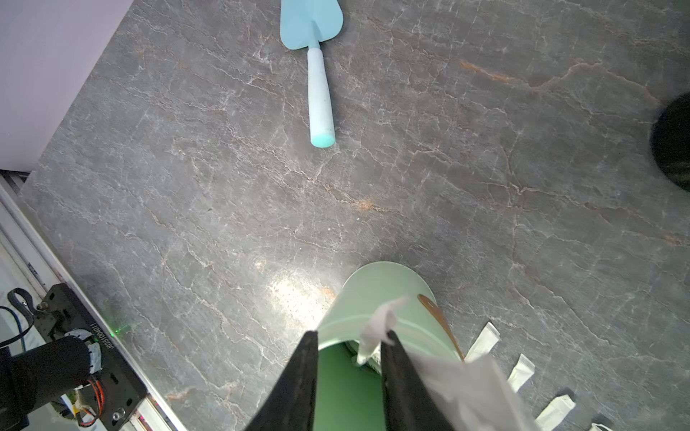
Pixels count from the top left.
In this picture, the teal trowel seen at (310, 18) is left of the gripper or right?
left
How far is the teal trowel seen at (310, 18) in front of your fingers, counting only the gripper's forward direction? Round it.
~0.26 m
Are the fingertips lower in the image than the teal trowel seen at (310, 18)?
yes
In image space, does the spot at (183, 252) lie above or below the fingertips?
above
